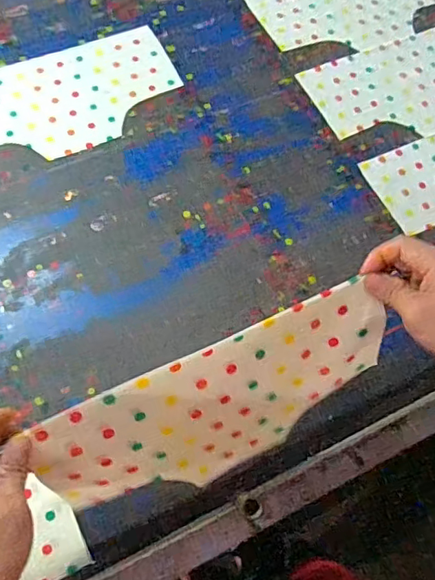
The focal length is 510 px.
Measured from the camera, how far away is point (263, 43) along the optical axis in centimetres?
76.3

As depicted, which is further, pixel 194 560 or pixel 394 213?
pixel 394 213

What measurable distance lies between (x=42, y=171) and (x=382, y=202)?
0.437 m

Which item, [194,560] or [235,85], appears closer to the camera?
[194,560]

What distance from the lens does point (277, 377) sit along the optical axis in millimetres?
456

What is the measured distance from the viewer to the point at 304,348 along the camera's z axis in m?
0.455

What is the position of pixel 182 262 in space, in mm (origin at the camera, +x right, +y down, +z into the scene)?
(-42, -33, 608)

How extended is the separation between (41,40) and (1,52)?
0.059 meters

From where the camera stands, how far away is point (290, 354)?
17.74 inches

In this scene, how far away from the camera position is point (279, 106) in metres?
0.720

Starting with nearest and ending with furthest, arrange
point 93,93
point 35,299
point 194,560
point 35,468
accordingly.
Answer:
1. point 35,468
2. point 194,560
3. point 35,299
4. point 93,93

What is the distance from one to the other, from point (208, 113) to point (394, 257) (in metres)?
0.375

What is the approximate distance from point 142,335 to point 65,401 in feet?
0.355

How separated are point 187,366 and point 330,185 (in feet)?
1.222

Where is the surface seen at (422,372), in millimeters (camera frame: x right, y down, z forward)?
(230, 93, 569)

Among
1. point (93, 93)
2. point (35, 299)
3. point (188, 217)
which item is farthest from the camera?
point (93, 93)

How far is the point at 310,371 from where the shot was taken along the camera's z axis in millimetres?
471

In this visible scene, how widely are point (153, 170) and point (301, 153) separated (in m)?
0.199

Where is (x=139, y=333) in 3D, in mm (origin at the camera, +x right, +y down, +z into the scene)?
(-88, 49, 566)

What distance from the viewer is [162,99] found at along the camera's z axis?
0.706 m

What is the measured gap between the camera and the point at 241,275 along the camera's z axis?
0.609 m

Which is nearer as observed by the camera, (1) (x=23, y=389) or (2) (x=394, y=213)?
(1) (x=23, y=389)

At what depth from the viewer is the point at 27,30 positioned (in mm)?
737
